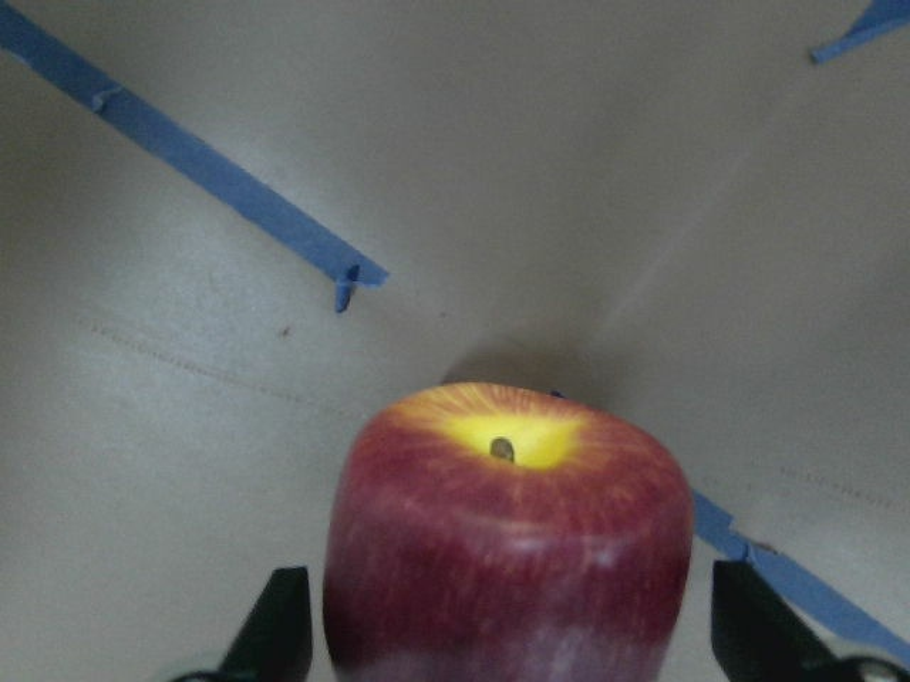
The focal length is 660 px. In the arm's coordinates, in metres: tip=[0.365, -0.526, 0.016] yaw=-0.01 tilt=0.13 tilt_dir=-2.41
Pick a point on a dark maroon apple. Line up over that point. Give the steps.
Dark maroon apple: at (509, 533)
Going straight down, the gripper lands at: (508, 537)
Gap right in the image ≈ 0.003 m
Gap up in the image ≈ 0.037 m
Image right, in the arm's axes = (cos(yaw), sin(yaw)) = (cos(-0.01), sin(-0.01)) = (1.000, -0.010)
Image up, in the arm's axes = (-sin(yaw), cos(yaw)) = (0.010, 1.000)
Move = gap right × image right + gap up × image up = 0.003 × (1.000, -0.010) + 0.037 × (0.010, 1.000) = (0.003, 0.037) m
Target = tip + move = (0.365, -0.526) + (0.003, 0.037) = (0.368, -0.489) m
Length of the move = √(0.003² + 0.037²) = 0.037 m
Lined up before the move (within 0.02 m)? 0.037 ≥ 0.02, so no
